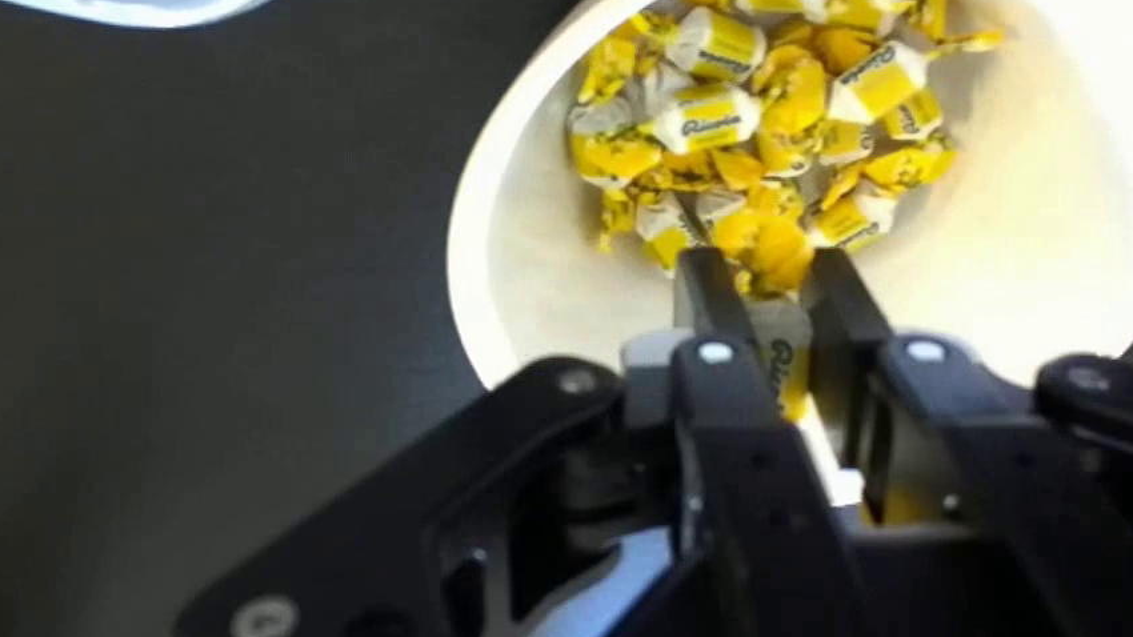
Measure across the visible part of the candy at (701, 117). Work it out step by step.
Real span: about 2.9 cm
Endpoints: (644, 128), (759, 107)
Apparent span = sqrt((759 - 644)^2 + (128 - 107)^2) = 117 px
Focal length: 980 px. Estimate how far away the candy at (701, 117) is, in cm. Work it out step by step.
Depth = focal length * real span / apparent span = 980 * 2.9 / 117 = 24.3 cm
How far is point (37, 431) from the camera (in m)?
0.328
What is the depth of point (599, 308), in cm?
26.8
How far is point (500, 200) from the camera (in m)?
0.210
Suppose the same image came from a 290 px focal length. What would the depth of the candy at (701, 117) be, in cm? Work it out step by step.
Depth = focal length * real span / apparent span = 290 * 2.9 / 117 = 7.2 cm
